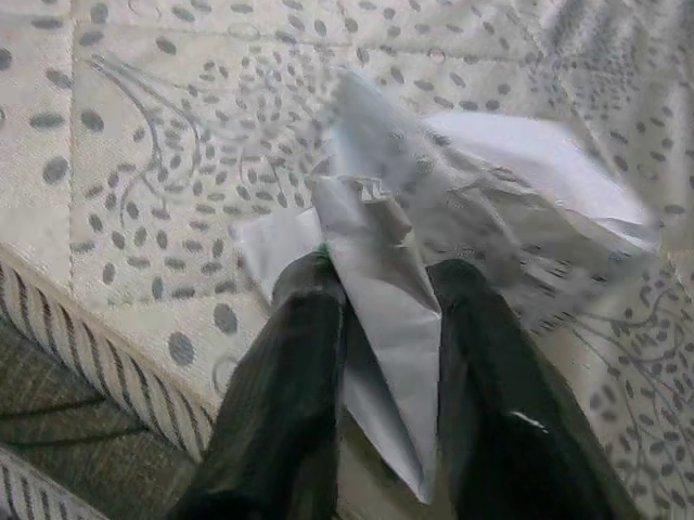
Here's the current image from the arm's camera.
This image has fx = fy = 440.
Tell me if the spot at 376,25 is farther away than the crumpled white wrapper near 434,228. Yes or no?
yes
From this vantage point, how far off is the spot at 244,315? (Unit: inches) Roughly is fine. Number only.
4
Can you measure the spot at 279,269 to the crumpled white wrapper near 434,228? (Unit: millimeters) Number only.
42
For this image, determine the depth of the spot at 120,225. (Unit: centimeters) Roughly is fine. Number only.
11
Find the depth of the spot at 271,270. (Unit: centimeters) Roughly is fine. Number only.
12
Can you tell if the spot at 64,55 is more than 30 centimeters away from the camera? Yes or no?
no
